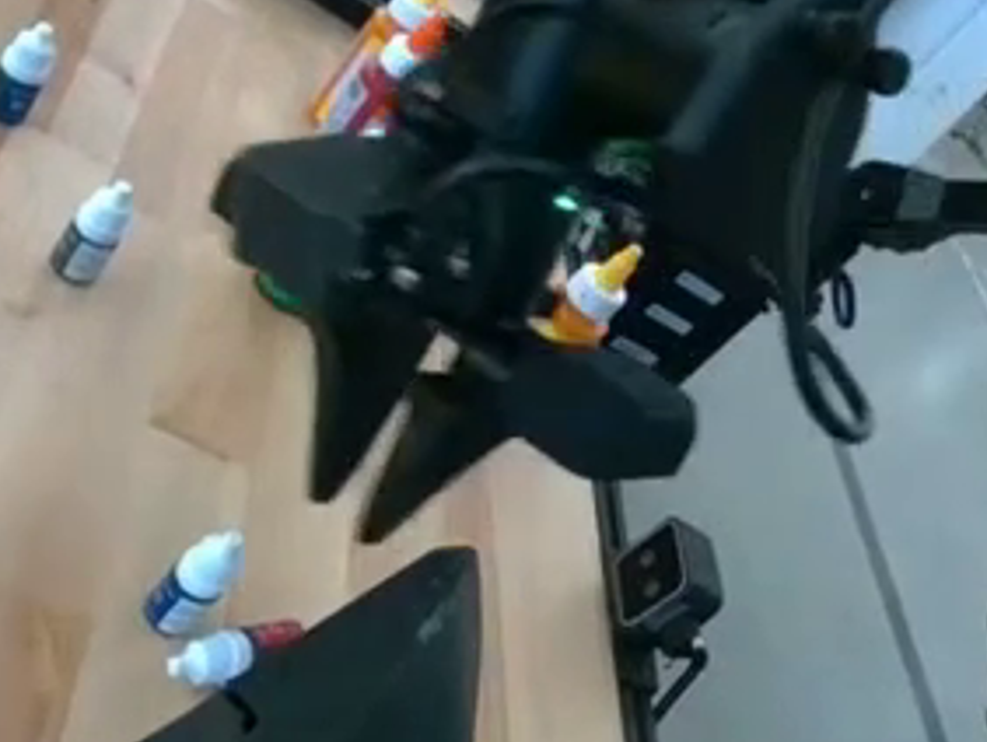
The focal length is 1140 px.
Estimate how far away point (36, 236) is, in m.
0.443
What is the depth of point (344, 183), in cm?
29.7
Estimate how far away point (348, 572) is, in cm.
43.3
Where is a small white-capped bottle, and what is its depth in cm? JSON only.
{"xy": [89, 243], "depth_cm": 43.4}
